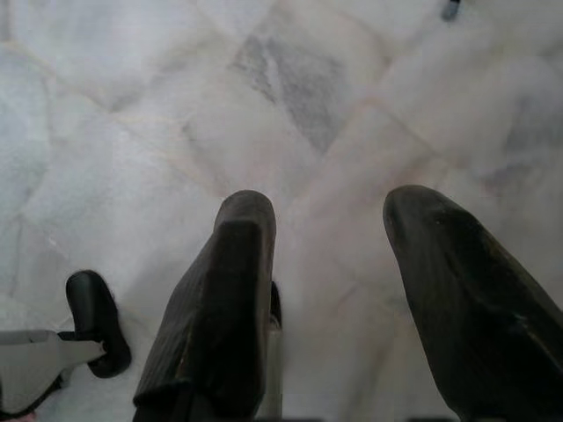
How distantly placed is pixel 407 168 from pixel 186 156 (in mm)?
407

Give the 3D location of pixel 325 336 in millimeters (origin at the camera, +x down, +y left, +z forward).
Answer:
(232, -81, 636)

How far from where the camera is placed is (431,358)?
75 millimetres

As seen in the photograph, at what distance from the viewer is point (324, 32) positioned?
2.184ft

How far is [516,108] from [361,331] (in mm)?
514

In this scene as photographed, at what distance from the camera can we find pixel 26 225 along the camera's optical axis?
637mm

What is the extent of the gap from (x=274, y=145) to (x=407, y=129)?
0.825 feet

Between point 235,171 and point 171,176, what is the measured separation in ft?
0.378

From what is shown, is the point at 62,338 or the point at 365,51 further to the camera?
the point at 365,51

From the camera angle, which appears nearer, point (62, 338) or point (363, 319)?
point (62, 338)

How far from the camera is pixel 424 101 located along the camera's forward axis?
664 millimetres

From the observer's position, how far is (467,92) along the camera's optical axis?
66.9cm

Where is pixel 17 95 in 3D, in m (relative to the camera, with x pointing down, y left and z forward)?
(-0.205, 0.479, 0.647)

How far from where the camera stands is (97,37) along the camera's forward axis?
25.78 inches

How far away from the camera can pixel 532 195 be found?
663 mm

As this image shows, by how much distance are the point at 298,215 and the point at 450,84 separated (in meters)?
0.382

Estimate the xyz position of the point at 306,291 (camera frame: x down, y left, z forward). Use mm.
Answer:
(152, -48, 639)

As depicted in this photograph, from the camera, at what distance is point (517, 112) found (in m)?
0.672

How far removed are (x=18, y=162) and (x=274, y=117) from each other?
470mm

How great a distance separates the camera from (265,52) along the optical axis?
2.170 ft
